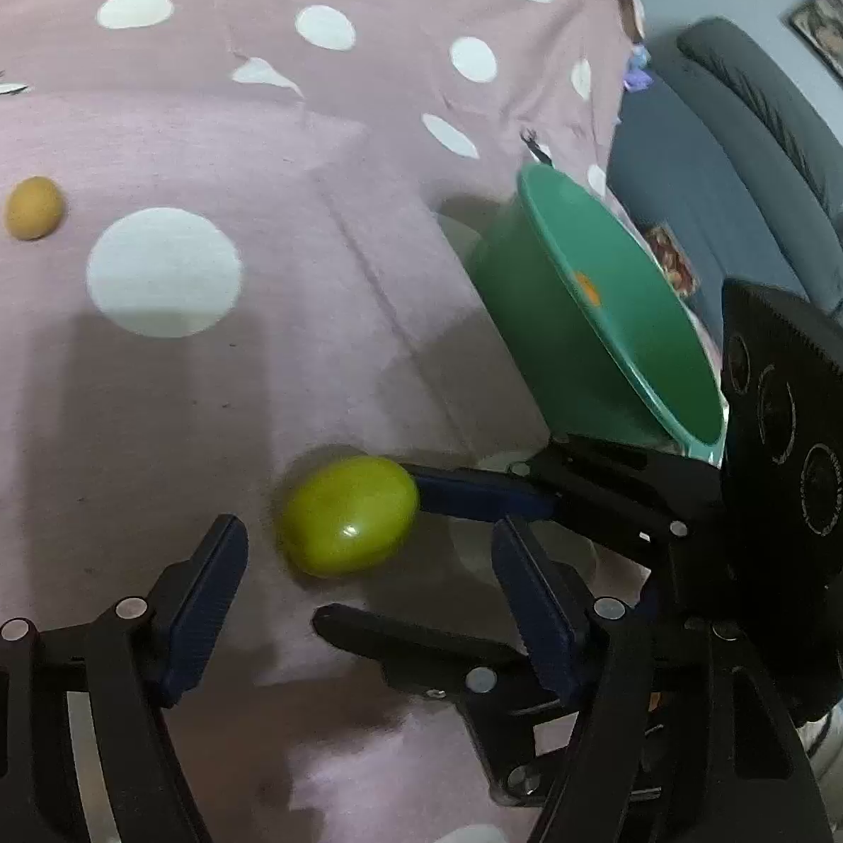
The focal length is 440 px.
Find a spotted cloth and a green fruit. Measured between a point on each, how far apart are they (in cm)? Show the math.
Spotted cloth: pixel (257, 112), depth ≈ 19.2 cm
Green fruit: pixel (347, 518), depth ≈ 12.2 cm
Gap across the image ≈ 19.9 cm
Depth gap = 19.2 − 12.2 = 7.0 cm
Total distance = √(gap across the image² + depth gap²) = √(19.9² + 7.0²) = 21.1 cm
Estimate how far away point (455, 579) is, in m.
0.160
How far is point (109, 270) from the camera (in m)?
0.148
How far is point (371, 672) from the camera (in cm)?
12.3
